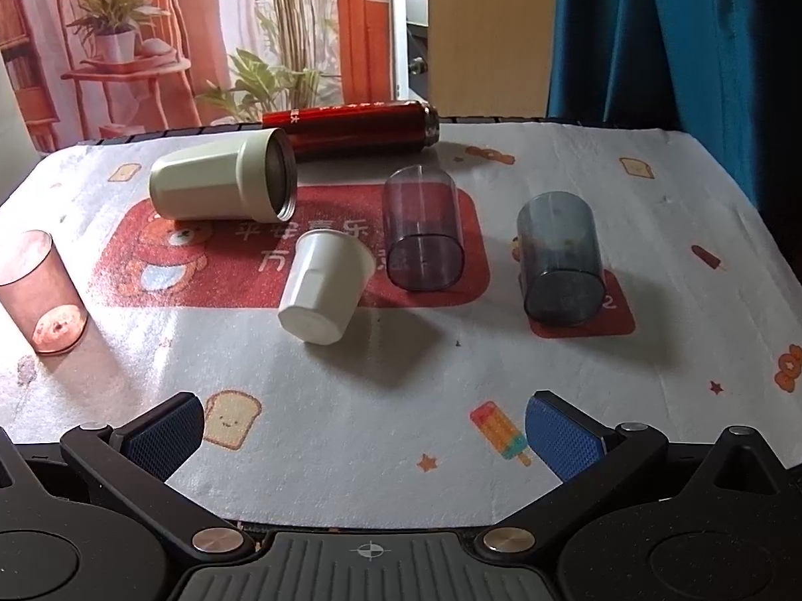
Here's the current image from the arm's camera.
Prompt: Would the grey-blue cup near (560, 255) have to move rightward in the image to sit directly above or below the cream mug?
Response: No

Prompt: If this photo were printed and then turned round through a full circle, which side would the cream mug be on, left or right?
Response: Left

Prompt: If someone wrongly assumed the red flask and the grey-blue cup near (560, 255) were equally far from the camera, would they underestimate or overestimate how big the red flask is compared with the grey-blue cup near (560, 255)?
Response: Underestimate

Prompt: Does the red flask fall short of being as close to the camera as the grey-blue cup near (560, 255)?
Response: Yes

